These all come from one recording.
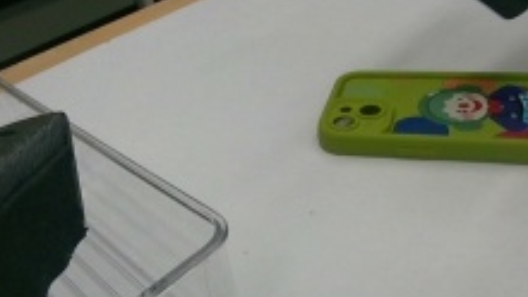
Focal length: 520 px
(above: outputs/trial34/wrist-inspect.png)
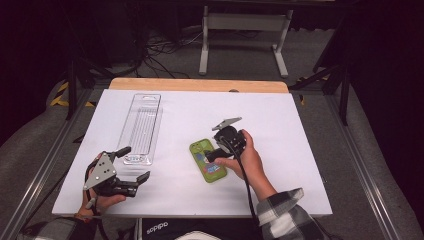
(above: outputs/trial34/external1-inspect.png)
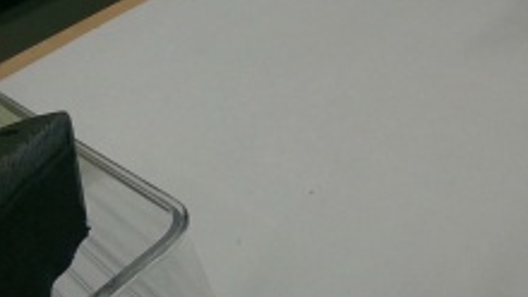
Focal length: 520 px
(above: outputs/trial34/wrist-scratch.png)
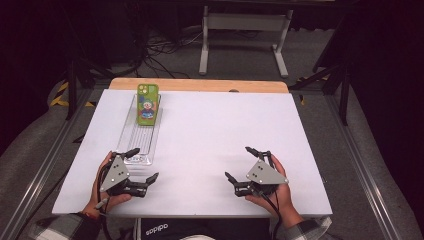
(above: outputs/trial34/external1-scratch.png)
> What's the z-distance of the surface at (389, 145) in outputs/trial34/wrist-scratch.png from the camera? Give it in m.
The depth is 0.240 m.
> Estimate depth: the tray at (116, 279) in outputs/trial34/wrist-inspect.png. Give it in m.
I'd estimate 0.233 m.
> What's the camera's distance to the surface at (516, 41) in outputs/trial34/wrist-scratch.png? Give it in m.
Depth: 0.285 m.
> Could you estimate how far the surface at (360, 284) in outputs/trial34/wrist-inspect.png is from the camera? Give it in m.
Looks like 0.213 m.
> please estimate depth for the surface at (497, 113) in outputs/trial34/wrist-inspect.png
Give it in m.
The surface at (497, 113) in outputs/trial34/wrist-inspect.png sits about 0.278 m away.
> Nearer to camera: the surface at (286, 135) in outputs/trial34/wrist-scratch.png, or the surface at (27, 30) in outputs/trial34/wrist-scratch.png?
The surface at (286, 135) in outputs/trial34/wrist-scratch.png, I think.
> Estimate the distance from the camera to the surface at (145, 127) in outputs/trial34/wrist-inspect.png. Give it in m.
About 0.347 m.
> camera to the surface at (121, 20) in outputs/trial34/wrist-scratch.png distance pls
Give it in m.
Around 0.463 m.
